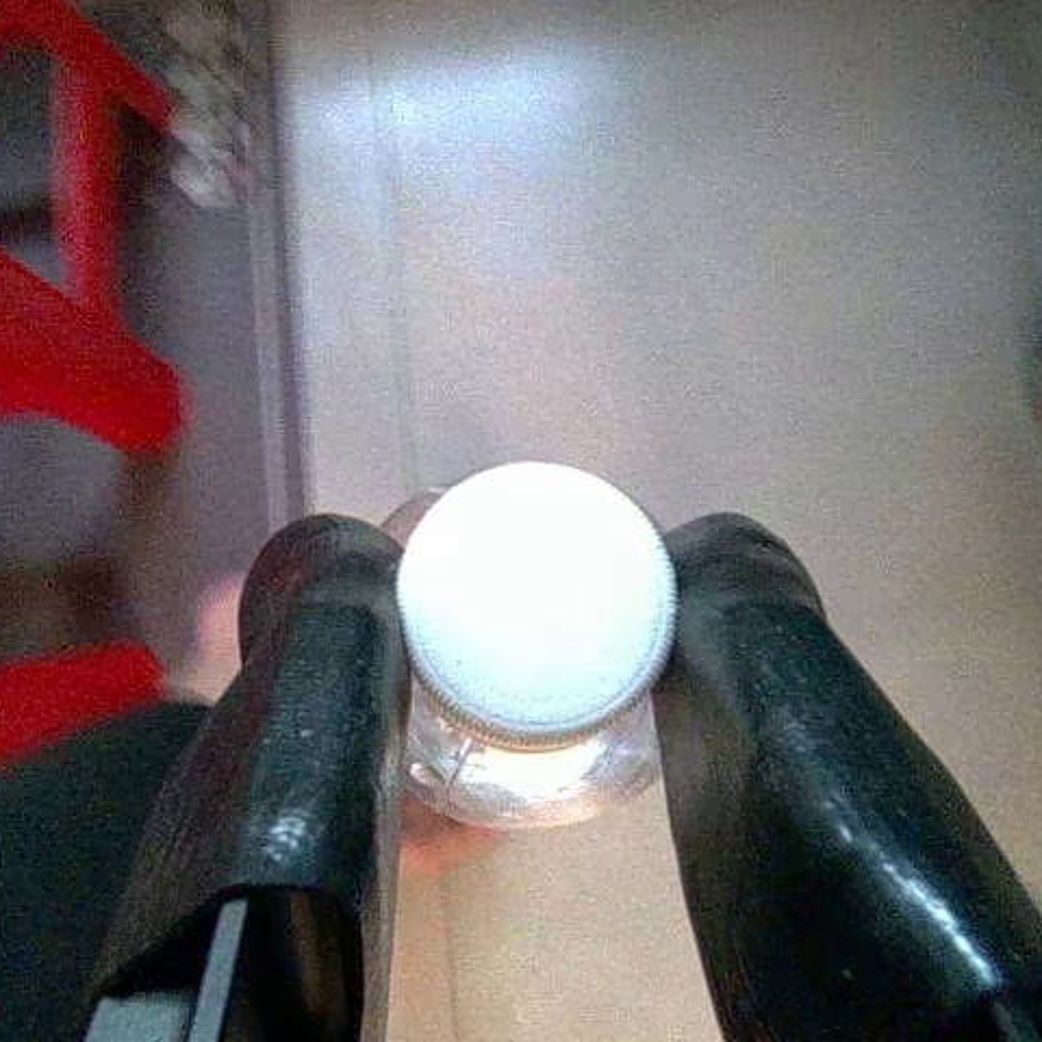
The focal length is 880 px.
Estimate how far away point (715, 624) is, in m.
0.079
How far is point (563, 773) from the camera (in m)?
0.108
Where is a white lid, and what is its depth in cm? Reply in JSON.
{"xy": [532, 595], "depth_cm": 8.6}
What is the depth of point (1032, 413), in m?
0.684
